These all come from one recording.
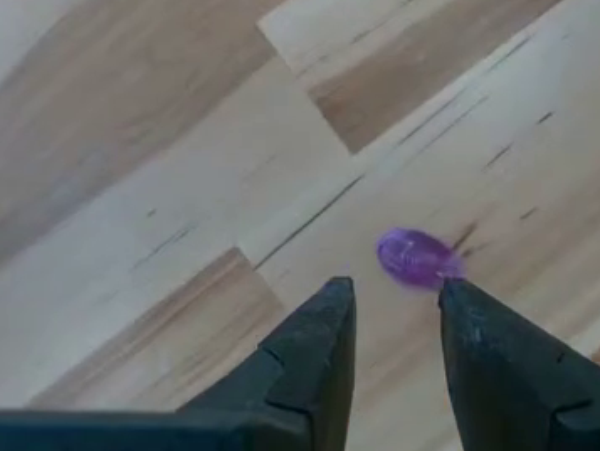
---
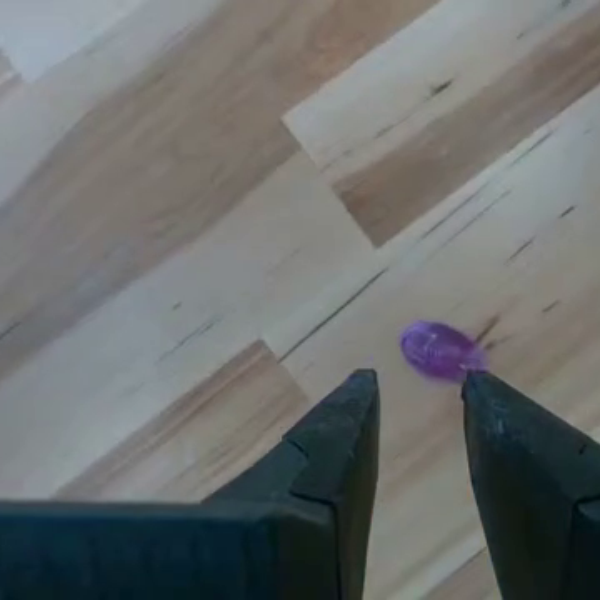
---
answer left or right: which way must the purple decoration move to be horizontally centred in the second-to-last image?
Left.

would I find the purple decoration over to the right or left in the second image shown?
Right.

